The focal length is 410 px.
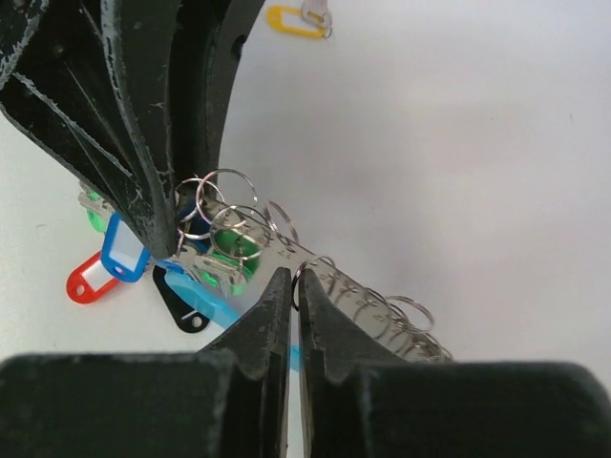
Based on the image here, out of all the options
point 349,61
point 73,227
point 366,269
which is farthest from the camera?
point 349,61

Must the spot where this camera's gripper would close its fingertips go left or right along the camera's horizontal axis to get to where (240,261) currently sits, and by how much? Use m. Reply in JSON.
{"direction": "left", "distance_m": 0.023}

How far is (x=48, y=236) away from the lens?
22.9 centimetres

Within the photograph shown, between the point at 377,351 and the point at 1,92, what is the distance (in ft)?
0.460

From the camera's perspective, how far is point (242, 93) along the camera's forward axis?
0.958ft

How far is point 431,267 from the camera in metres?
0.324

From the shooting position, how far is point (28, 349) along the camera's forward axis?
215mm

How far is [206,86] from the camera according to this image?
134 mm

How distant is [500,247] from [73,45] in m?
0.343

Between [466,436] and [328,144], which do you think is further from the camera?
[328,144]

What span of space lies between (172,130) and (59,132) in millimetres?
40

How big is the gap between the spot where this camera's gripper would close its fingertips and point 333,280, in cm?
1.8

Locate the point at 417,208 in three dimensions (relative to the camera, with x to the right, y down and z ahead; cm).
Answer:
(9.0, -1.7, 33.1)

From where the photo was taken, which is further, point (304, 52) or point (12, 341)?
point (304, 52)

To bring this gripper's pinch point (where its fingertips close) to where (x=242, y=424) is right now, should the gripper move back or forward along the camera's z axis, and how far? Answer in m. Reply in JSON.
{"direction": "back", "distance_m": 0.110}

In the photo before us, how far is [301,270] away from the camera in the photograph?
0.459ft

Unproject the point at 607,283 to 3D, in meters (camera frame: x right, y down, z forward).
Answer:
(0.293, 0.053, 0.398)

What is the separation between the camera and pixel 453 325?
1.052 ft

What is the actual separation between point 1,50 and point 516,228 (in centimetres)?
37.7

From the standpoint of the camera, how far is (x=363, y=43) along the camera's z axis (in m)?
0.344

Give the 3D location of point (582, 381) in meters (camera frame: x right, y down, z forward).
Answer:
(0.023, 0.012, 0.033)

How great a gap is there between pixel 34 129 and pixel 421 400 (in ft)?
0.512

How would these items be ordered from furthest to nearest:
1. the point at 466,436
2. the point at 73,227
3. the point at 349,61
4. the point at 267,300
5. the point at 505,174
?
the point at 505,174 → the point at 349,61 → the point at 73,227 → the point at 267,300 → the point at 466,436

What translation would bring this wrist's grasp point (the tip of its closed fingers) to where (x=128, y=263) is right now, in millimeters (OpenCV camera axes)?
(-83, 0, 50)

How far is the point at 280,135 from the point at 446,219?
0.502 feet

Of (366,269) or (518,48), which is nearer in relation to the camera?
(366,269)

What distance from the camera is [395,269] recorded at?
1.020ft
